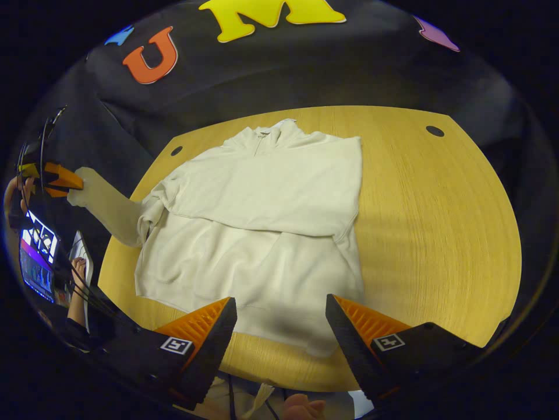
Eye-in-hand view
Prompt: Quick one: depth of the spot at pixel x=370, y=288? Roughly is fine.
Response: about 21cm

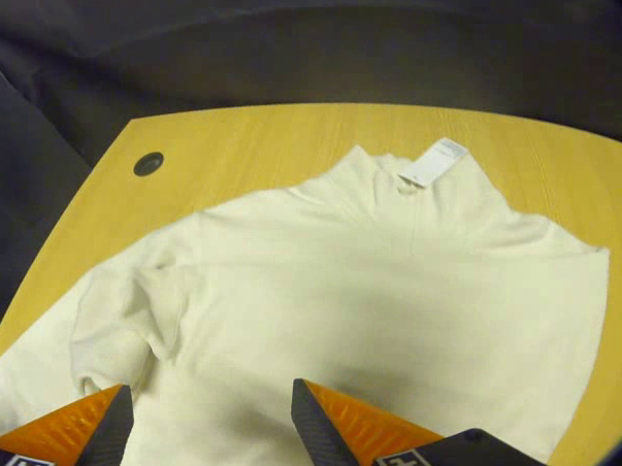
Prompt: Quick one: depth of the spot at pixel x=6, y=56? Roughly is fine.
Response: about 38cm

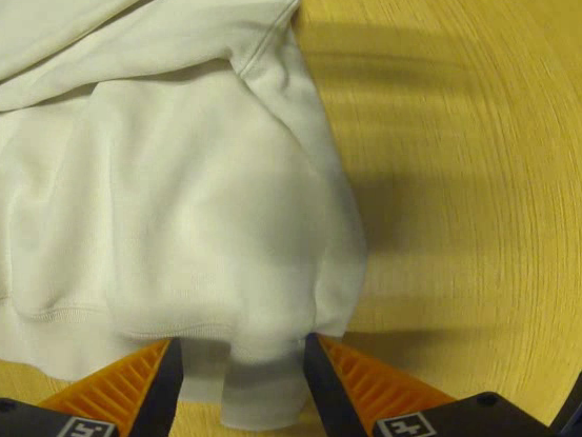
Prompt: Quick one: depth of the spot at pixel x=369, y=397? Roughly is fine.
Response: about 10cm

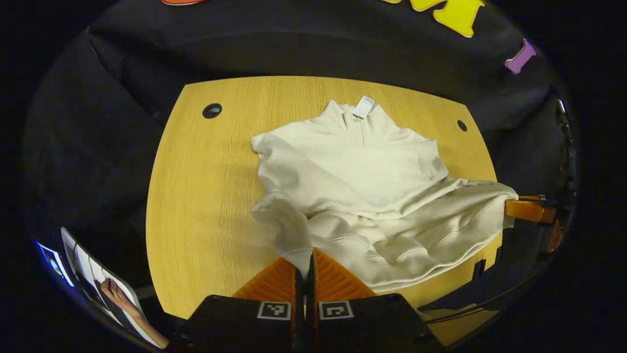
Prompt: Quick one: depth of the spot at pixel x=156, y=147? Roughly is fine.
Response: about 58cm

